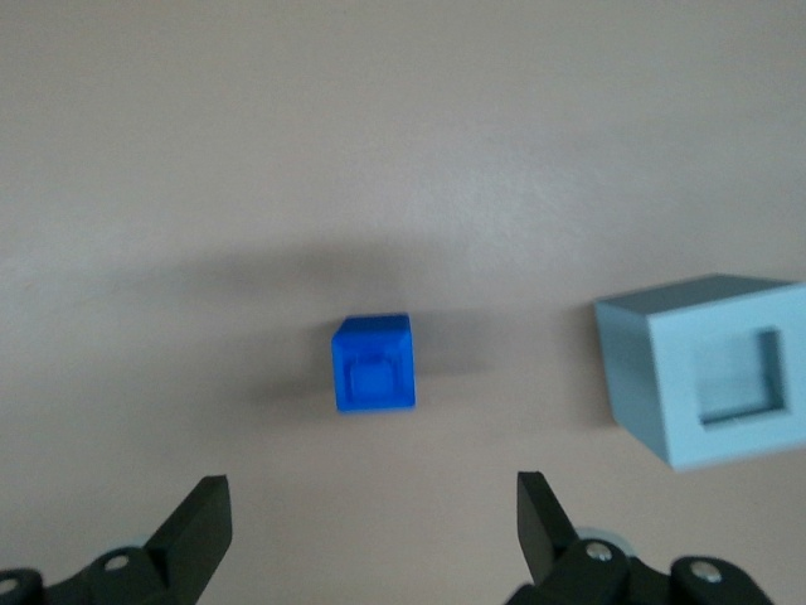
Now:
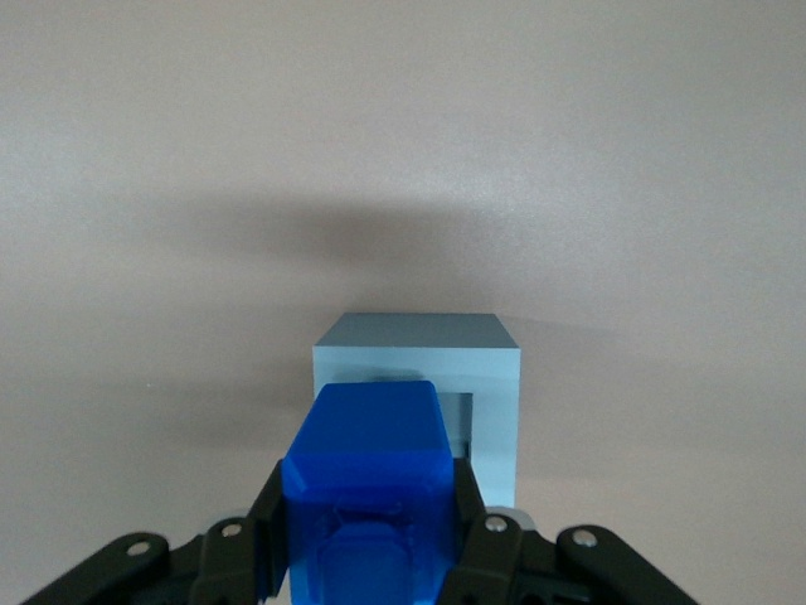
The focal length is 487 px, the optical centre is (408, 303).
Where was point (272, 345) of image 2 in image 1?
[538, 345]
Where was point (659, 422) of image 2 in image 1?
out of view
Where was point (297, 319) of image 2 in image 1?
[556, 318]
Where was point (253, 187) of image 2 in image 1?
[503, 216]
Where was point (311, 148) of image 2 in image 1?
[546, 174]
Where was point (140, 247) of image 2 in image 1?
[413, 287]
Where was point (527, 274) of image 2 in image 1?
[737, 240]
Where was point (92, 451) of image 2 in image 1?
[393, 473]
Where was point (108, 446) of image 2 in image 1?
[407, 465]
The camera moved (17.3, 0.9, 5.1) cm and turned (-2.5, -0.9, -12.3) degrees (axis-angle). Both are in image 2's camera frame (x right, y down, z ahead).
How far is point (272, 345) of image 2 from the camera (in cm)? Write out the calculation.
Same point in image 1: (538, 345)
Lens distortion: small
Corrected for the turn = (538, 345) rotated by (2.5, 0.9, 12.3) degrees = (536, 351)
Shift in x = 536 − 272 = 264 px
Pixels from centre = 536 − 408 = 128 px
Depth = (focal length × move right − pixels from centre × move ahead) / shift = (487 × 17.3 − 128 × 5.1) / 264 = (8425.1 − 652.8) / 264 = 7772.3 / 264 = 29.4 cm
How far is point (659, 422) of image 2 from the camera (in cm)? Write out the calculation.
Same point in image 1: out of view, so can't triangulate
Depth by eye ≈ 29.3 cm
